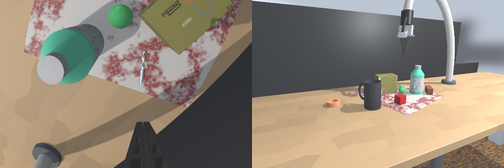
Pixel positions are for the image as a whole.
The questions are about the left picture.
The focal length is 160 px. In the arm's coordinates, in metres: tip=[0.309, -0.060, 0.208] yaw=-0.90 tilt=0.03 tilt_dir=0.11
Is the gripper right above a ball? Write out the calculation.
Ball: pixel (120, 16)
Going straight down, the gripper lands at: (133, 61)
Error right in the picture ≈ -0.020 m
Error up in the picture ≈ 0.081 m
Picture right, in the arm's axes = (cos(yaw), sin(yaw)) = (cos(-0.90), sin(-0.90)) = (0.622, -0.783)
Picture up, in the arm's axes = (-sin(yaw), cos(yaw)) = (0.783, 0.622)
Move = error right × picture right + error up × picture up = -0.020 × (0.622, -0.783) + 0.081 × (0.783, 0.622) = (0.051, 0.066) m
Goal = tip + move = (0.309, -0.060) + (0.051, 0.066) = (0.360, 0.006) m
Length of the move = √(0.051² + 0.066²) = 0.083 m
Lined up (within 0.02 m)? 0.083 ≥ 0.02, so no
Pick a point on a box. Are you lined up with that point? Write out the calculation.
Box: pixel (187, 9)
Going straight down, the gripper lands at: (133, 61)
Error right in the picture ≈ 0.061 m
Error up in the picture ≈ 0.092 m
Picture right, in the arm's axes = (cos(yaw), sin(yaw)) = (cos(-0.90), sin(-0.90)) = (0.622, -0.783)
Picture up, in the arm's axes = (-sin(yaw), cos(yaw)) = (0.783, 0.622)
Move = error right × picture right + error up × picture up = 0.061 × (0.622, -0.783) + 0.092 × (0.783, 0.622) = (0.110, 0.009) m
Goal = tip + move = (0.309, -0.060) + (0.110, 0.009) = (0.419, -0.051) m
Length of the move = √(0.110² + 0.009²) = 0.110 m
Lined up (within 0.02 m)? 0.110 ≥ 0.02, so no
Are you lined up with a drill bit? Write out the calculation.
Drill bit: pixel (142, 68)
Going straight down, the gripper lands at: (133, 61)
Error right in the picture ≈ 0.016 m
Error up in the picture ≈ -0.013 m
Picture right, in the arm's axes = (cos(yaw), sin(yaw)) = (cos(-0.90), sin(-0.90)) = (0.622, -0.783)
Picture up, in the arm's axes = (-sin(yaw), cos(yaw)) = (0.783, 0.622)
Move = error right × picture right + error up × picture up = 0.016 × (0.622, -0.783) + (-0.013) × (0.783, 0.622) = (0.000, -0.021) m
Goal = tip + move = (0.309, -0.060) + (0.000, -0.021) = (0.309, -0.081) m
Length of the move = √(0.000² + (-0.021)²) = 0.021 m
Lined up (within 0.02 m)? 0.021 ≥ 0.02, so no
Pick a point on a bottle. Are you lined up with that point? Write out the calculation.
Bottle: pixel (69, 54)
Going straight down, the gripper lands at: (133, 61)
Error right in the picture ≈ -0.070 m
Error up in the picture ≈ 0.047 m
Picture right, in the arm's axes = (cos(yaw), sin(yaw)) = (cos(-0.90), sin(-0.90)) = (0.622, -0.783)
Picture up, in the arm's axes = (-sin(yaw), cos(yaw)) = (0.783, 0.622)
Move = error right × picture right + error up × picture up = -0.070 × (0.622, -0.783) + 0.047 × (0.783, 0.622) = (-0.007, 0.084) m
Goal = tip + move = (0.309, -0.060) + (-0.007, 0.084) = (0.302, 0.024) m
Length of the move = √((-0.007)² + 0.084²) = 0.084 m
Lined up (within 0.02 m)? 0.084 ≥ 0.02, so no
